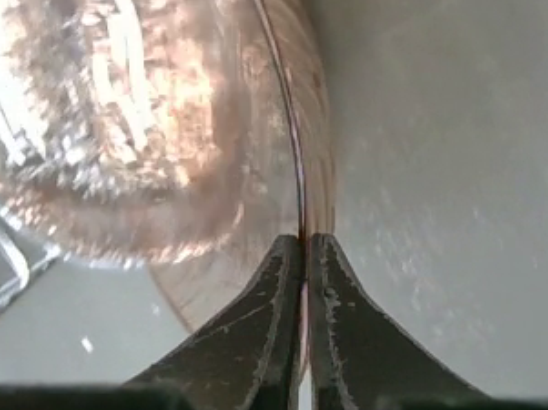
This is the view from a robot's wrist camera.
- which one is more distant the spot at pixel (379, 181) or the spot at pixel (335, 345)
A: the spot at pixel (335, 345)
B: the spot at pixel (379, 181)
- B: the spot at pixel (379, 181)
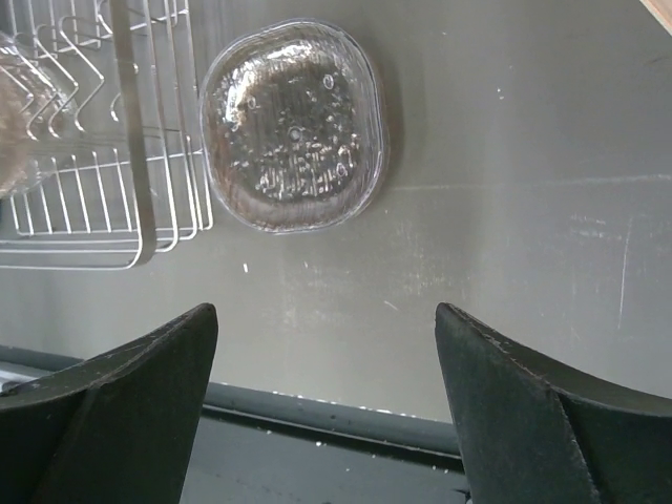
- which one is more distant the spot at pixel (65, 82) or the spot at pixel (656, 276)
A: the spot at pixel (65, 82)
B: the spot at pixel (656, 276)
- A: the spot at pixel (65, 82)
